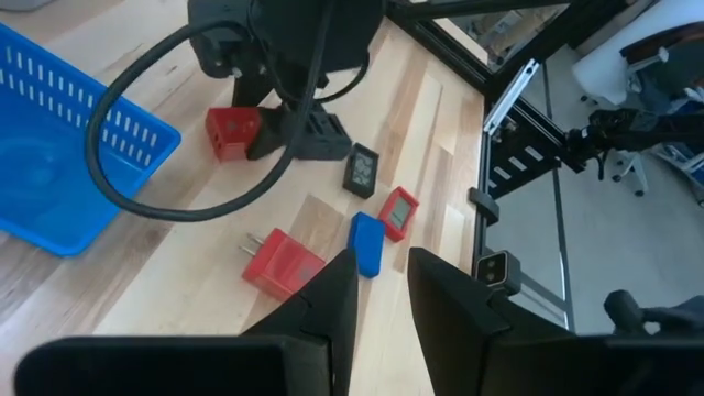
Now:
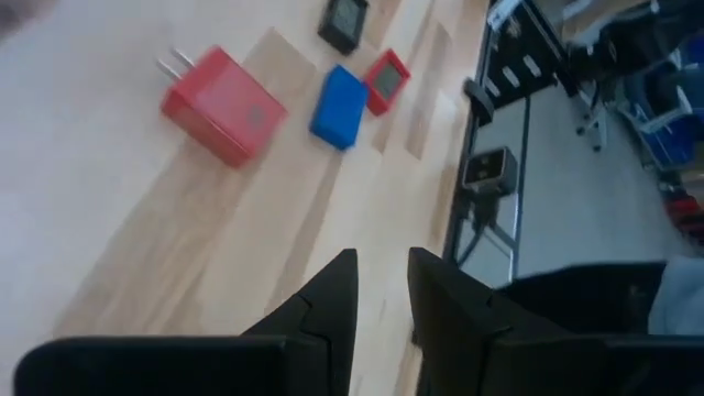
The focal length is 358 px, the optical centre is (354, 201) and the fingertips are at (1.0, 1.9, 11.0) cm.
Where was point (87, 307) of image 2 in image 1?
out of view
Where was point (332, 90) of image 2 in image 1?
[357, 234]
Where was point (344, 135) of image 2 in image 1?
[371, 269]
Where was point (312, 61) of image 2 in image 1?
[340, 210]
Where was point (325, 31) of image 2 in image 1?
[348, 185]
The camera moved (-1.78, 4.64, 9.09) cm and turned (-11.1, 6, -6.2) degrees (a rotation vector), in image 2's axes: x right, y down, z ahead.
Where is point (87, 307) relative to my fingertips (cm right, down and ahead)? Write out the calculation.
In image 1: out of view, so can't triangulate
Estimated depth ≈ 16.4 cm
Right of the camera ≈ -12.4 cm
Down from the camera ≈ 4.9 cm
Offset = (right, down, depth) − fingertips = (-12.4, 4.9, 16.4) − (1.0, 1.9, 11.0) = (-13.4, 3.0, 5.4) cm
Between the fingers? no
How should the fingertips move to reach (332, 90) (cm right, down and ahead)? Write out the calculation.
In image 1: (357, 234)
Lens distortion: small
Without the rotation = (357, 234) rotated by (11.1, -6, 6.2) degrees = (320, 163)
Parallax in y = 163 − 90 = 73 px
Pixels from centre = 163 − 201 = -38 px
Depth = (focal length × move down − pixels from centre × move ahead) ÷ parallax = (358 × 4.64 − (-38) × 9.09) ÷ 73 = (1661.12 − (-345.42)) ÷ 73 = 2006.54 ÷ 73 = 27.5 cm
Right of the camera = (x − centre x) × depth ÷ focal length = (332 − 354) × 27.5 ÷ 358 = -1.7 cm
Down from the camera = (y − centre y) × depth ÷ focal length = (90 − 201) × 27.5 ÷ 358 = -8.5 cm
Offset = (right, down, depth) − fingertips = (-1.7, -8.5, 27.5) − (1.0, 1.9, 11.0) = (-2.7, -10.4, 16.5) cm
Between the fingers? no
